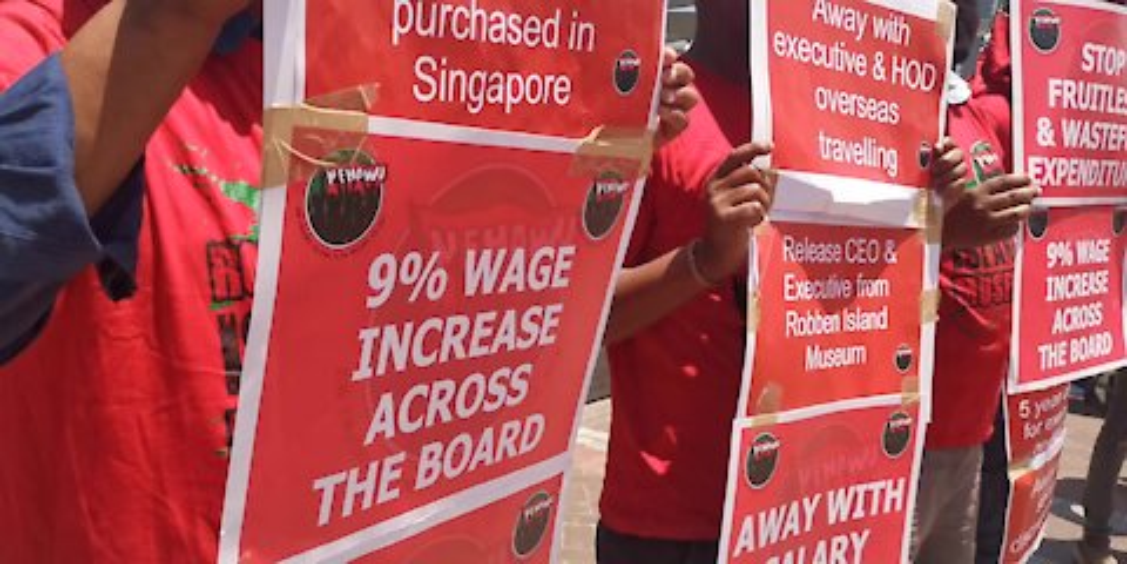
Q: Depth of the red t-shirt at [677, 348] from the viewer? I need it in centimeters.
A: 226.7 centimeters from the camera.
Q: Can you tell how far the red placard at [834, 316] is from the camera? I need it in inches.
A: The depth is 90.5 inches.
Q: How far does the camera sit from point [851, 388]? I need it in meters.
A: 2.326 meters or so.
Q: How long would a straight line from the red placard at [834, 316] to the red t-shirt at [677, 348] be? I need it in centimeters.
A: About 18.6 centimeters, straight-line.
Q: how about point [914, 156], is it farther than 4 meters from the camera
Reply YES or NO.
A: NO.
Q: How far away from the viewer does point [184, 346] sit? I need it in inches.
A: Its depth is about 65.3 inches.
